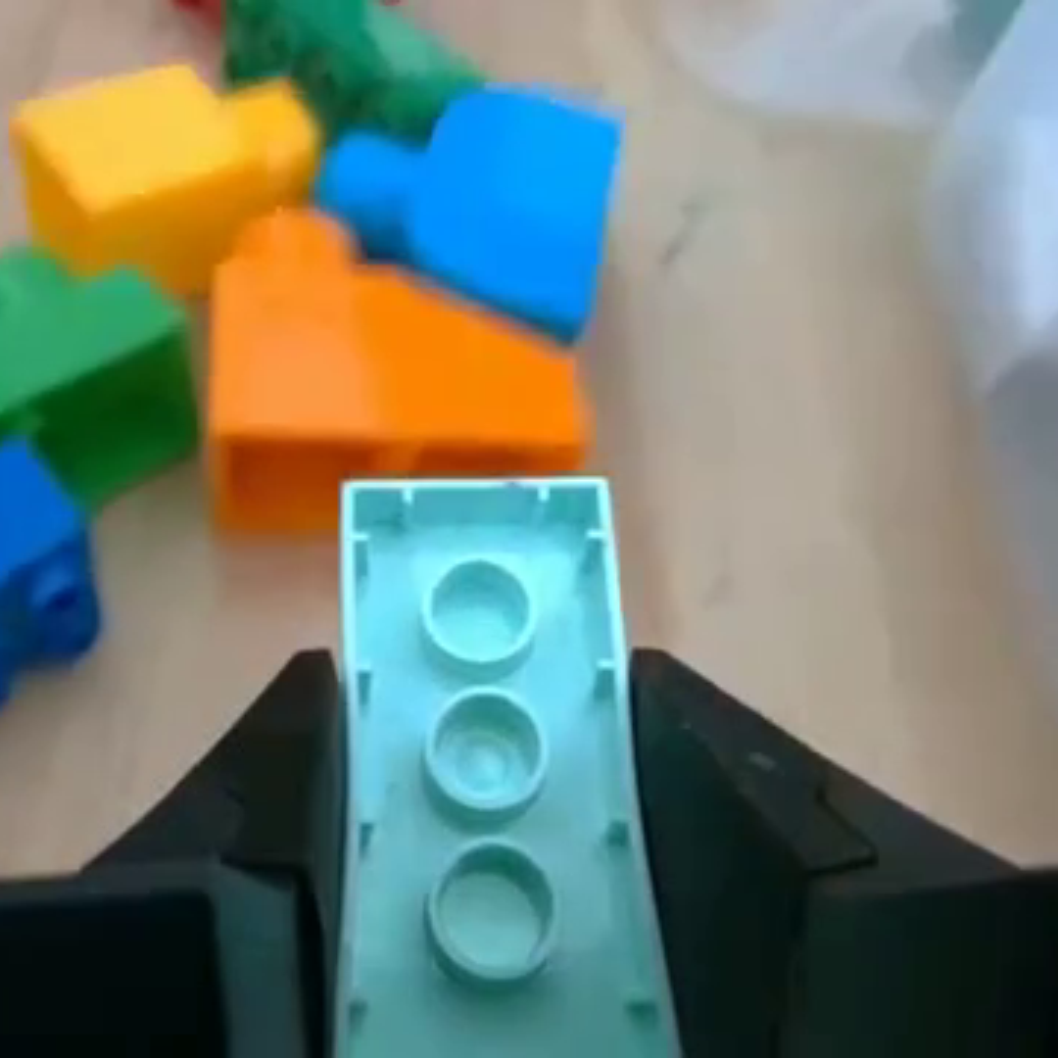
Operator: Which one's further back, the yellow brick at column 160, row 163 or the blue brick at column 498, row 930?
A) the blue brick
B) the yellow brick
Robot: B
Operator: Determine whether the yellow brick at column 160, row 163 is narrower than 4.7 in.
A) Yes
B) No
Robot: A
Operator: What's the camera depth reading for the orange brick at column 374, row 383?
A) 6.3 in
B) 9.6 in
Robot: A
